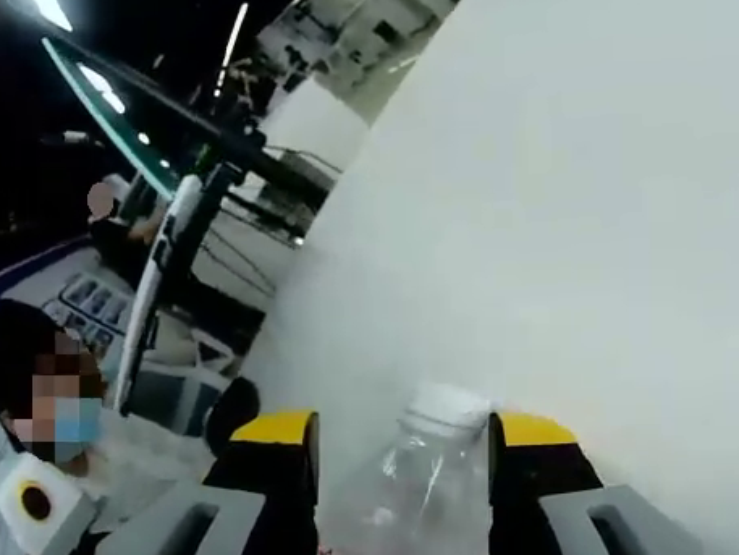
Does point x=655, y=382 or point x=380, y=67 sit farther from the camera? Answer: point x=380, y=67
What's the length of the vector from point x=440, y=402 to point x=506, y=146? (Unit: cm) Answer: 16.8cm
I need to know if point x=440, y=402 is closer than 20cm to the camera. Answer: yes
Estimate depth: point x=456, y=127. (Unit: cm) Answer: 25.5cm
What margin of depth does point x=506, y=146 have over point x=453, y=395? (Unit: cm) Answer: 8.4cm
